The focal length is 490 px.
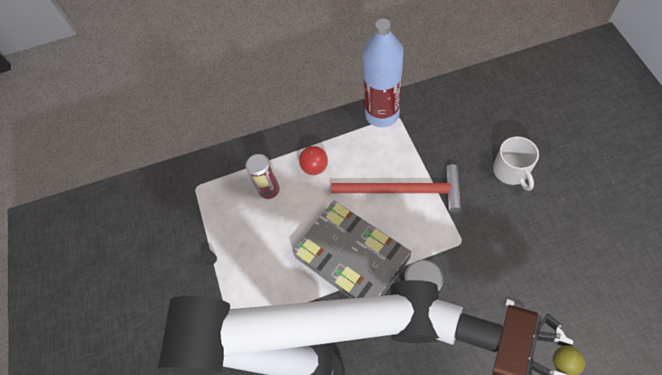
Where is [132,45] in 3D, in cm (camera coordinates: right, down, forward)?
(-99.6, -71.0, 247.7)

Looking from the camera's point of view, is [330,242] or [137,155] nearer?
[330,242]

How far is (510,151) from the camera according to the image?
1.176 metres

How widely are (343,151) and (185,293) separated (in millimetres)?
499

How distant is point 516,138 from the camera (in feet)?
3.684

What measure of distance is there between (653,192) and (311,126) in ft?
2.667

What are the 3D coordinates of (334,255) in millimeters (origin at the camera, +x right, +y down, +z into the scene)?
(8, 145, 1061)

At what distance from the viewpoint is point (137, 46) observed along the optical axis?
8.110 ft

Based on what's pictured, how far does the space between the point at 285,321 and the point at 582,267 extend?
2.335ft

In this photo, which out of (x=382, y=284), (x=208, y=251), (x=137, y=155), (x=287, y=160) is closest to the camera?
(x=382, y=284)

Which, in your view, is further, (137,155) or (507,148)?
(137,155)

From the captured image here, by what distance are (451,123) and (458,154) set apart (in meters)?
0.089

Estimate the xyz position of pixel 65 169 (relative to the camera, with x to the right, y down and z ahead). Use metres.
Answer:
(-1.173, -0.078, 2.182)

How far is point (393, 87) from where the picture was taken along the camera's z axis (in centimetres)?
111.8

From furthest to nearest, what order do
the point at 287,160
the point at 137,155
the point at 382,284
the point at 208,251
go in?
1. the point at 137,155
2. the point at 287,160
3. the point at 208,251
4. the point at 382,284

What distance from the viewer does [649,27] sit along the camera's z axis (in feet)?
4.002

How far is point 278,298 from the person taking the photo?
1.083m

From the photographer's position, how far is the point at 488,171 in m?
1.174

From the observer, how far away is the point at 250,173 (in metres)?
1.081

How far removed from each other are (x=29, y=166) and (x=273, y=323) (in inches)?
79.45

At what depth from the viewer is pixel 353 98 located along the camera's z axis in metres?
2.215

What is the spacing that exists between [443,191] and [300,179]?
34.4 cm
